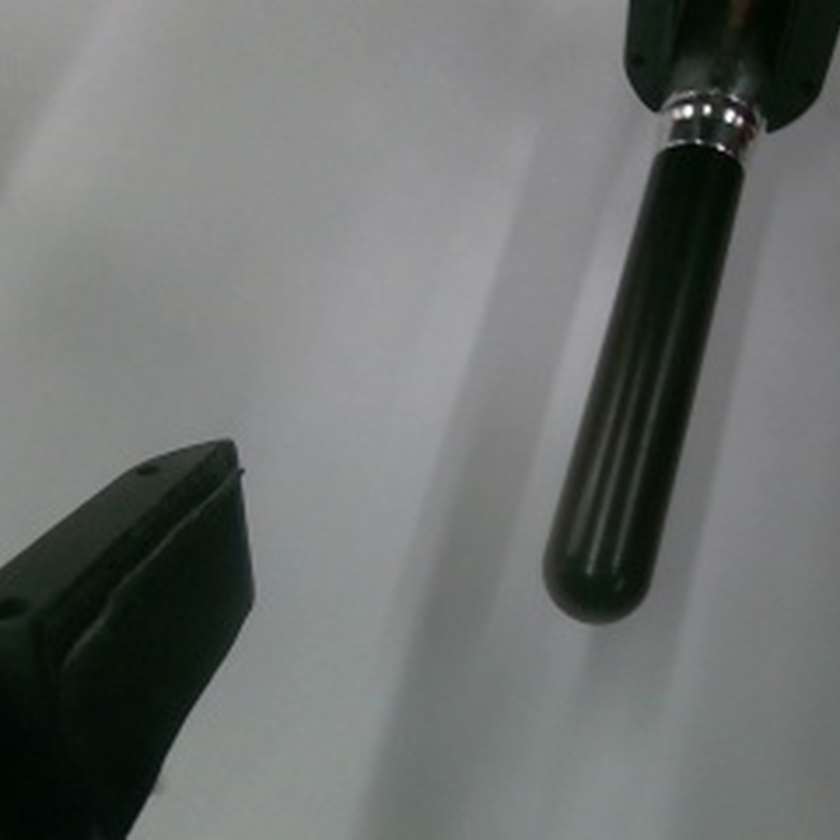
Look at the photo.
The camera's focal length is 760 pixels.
- what length is the black handle
Answer in centimetres. A rough figure will do.
= 8
